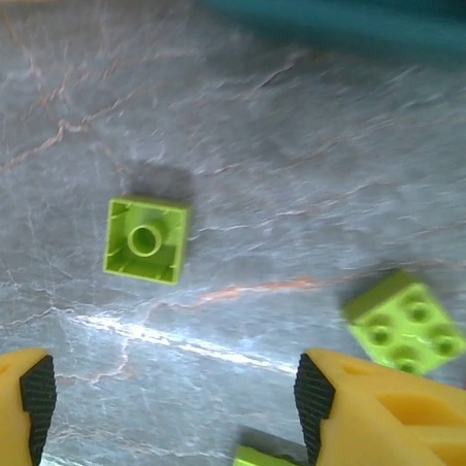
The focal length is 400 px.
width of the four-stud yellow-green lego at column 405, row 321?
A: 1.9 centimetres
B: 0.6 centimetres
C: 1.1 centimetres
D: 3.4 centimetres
D
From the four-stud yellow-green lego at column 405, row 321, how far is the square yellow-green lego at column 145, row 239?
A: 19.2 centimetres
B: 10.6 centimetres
B
